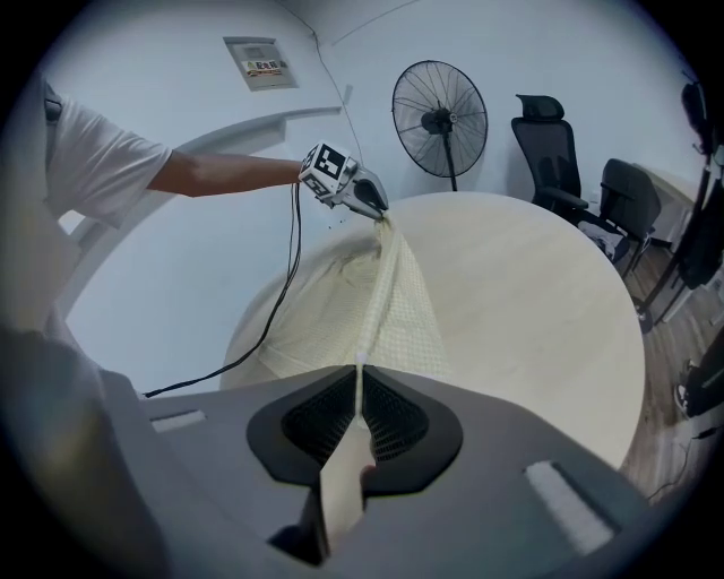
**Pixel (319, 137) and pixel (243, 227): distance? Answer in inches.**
It's about 35.3 in.

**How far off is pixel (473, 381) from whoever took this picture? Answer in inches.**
Somewhere near 6.6 in.

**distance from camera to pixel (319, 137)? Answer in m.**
1.045 m.

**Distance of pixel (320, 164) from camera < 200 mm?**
no

